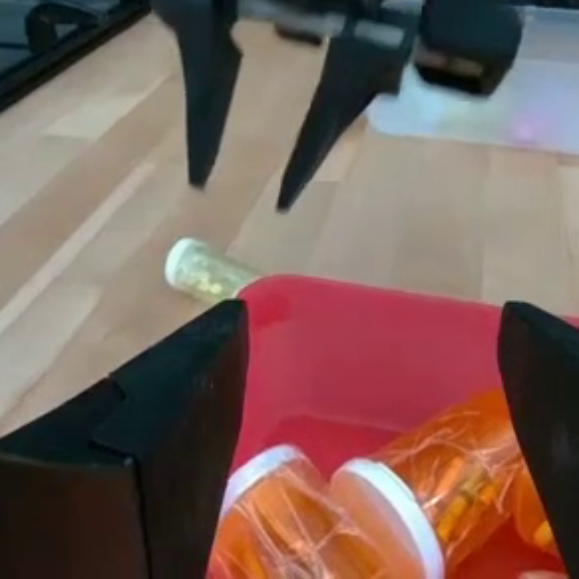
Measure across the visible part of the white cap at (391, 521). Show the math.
Real size ≈ 1.7 cm
Endpoints: (372, 538), (417, 499)
Apparent size = √((417 − 372)² + (538 − 499)²) = 60 px
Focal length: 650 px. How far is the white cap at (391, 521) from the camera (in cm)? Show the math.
Depth = focal length × real size / apparent size = 650 × 1.7 / 60 = 18.4 cm
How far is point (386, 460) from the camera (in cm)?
20.5
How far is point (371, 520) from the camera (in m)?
0.184
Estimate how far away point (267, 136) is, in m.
0.476
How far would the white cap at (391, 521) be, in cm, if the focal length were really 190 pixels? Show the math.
Depth = focal length × real size / apparent size = 190 × 1.7 / 60 = 5.4 cm
